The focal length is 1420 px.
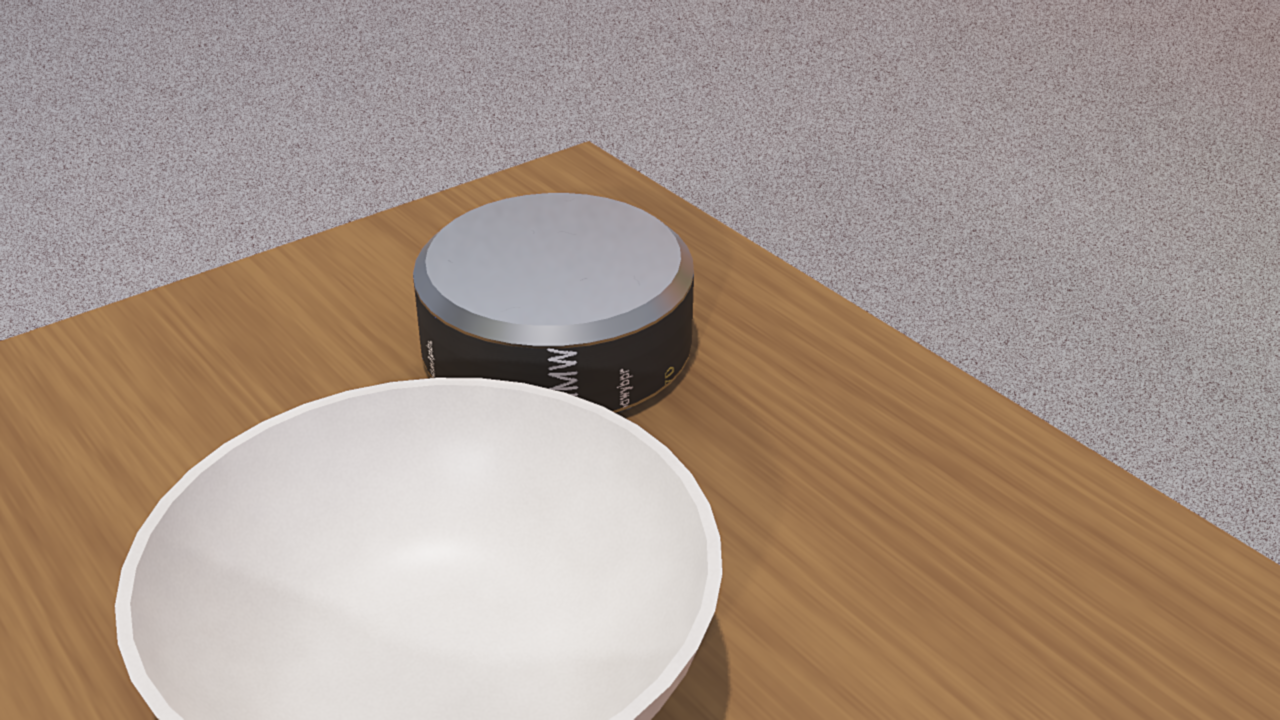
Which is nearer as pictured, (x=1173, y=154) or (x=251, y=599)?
(x=251, y=599)

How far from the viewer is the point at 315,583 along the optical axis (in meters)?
0.352

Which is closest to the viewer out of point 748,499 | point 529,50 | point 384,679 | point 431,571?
point 384,679

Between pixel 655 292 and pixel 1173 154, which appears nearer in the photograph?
pixel 655 292

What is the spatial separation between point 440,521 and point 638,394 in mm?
79

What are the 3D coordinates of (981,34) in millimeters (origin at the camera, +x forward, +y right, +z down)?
(2230, 536, -511)

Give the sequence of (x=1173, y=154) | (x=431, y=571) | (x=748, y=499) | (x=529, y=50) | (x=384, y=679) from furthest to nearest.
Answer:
1. (x=529, y=50)
2. (x=1173, y=154)
3. (x=748, y=499)
4. (x=431, y=571)
5. (x=384, y=679)

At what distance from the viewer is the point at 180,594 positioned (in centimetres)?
32.3

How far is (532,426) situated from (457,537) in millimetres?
35

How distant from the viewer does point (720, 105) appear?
201.6 centimetres

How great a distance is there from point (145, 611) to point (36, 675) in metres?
0.053

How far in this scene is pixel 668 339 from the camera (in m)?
0.418

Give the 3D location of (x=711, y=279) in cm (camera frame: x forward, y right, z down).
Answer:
(48.4, 2.4, -2.7)

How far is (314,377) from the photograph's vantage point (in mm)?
437

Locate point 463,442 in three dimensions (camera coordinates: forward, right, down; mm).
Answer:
(368, -46, 21)

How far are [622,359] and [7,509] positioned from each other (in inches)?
6.82

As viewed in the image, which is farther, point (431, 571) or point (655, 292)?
point (655, 292)

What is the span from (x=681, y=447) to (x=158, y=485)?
0.482ft

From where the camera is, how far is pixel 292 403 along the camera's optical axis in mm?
427

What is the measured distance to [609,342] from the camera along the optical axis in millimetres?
401

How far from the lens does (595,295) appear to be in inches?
16.19

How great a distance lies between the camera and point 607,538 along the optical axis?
0.353m

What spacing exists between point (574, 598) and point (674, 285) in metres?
0.108
